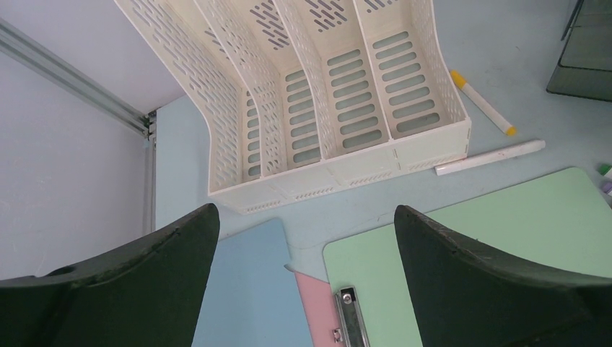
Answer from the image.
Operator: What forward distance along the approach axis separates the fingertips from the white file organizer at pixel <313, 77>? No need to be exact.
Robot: 30 centimetres
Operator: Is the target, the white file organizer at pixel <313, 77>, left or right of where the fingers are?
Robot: right
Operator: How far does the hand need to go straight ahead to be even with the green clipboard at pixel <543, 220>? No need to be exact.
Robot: 9 centimetres
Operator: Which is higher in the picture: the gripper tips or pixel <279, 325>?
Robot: the gripper tips
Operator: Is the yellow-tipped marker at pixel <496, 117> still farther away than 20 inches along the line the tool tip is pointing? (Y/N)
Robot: N
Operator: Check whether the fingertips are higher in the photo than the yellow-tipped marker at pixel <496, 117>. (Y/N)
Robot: N
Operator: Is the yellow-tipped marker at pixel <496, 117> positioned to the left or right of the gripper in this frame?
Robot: right
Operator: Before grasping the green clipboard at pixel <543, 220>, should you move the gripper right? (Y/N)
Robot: Y
